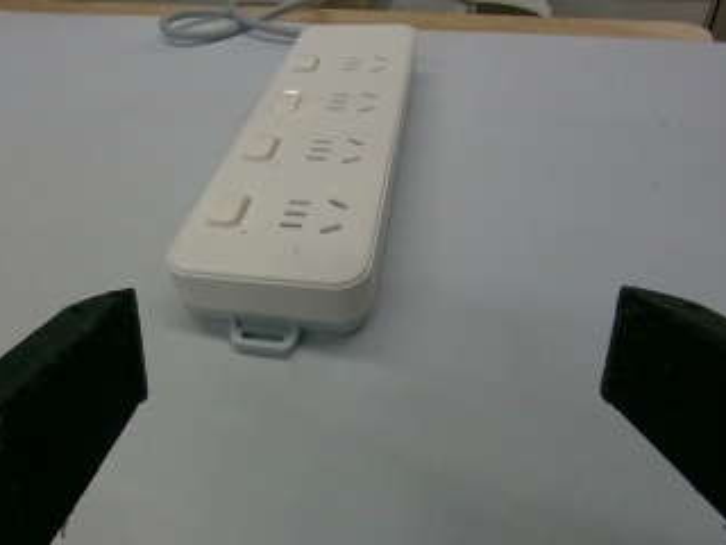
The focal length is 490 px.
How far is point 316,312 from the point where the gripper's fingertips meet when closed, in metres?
0.050

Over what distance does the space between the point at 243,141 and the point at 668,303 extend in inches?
6.91

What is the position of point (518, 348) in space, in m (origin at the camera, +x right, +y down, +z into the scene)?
(0.051, 0.025, 0.166)

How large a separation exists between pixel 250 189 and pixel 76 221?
98 mm

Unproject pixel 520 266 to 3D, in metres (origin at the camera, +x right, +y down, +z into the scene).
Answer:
(0.060, -0.002, 0.192)

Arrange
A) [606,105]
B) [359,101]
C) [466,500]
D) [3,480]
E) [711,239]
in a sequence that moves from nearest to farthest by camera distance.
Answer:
[3,480], [466,500], [711,239], [359,101], [606,105]

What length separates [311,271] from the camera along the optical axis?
156 millimetres

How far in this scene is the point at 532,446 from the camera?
0.468 ft

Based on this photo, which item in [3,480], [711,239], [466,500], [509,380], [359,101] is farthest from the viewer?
[359,101]

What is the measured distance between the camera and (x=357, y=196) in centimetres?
18.1

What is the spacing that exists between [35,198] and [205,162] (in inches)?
3.39

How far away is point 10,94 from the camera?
0.323m

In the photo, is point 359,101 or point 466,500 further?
point 359,101

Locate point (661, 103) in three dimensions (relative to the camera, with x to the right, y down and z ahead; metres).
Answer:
(0.160, -0.091, 0.276)

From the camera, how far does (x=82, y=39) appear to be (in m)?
0.391

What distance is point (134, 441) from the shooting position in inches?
5.70

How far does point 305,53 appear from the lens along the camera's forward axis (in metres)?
0.274

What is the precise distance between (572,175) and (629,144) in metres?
0.042

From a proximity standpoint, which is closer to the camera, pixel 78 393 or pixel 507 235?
pixel 78 393

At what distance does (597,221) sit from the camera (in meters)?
0.210

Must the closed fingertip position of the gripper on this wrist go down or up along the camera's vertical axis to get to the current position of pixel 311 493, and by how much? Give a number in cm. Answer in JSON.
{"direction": "down", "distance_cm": 5.4}

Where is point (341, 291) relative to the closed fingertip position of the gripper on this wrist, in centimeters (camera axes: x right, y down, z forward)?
(-0.8, 0.0, 4.1)

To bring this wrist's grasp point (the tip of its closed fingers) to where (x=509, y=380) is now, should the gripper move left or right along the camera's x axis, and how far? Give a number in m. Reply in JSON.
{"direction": "right", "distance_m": 0.045}

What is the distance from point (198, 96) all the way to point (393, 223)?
0.175 m

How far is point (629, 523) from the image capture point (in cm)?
12.8

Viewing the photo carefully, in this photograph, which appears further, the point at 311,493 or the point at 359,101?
the point at 359,101

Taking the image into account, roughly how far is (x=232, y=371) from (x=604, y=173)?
187mm
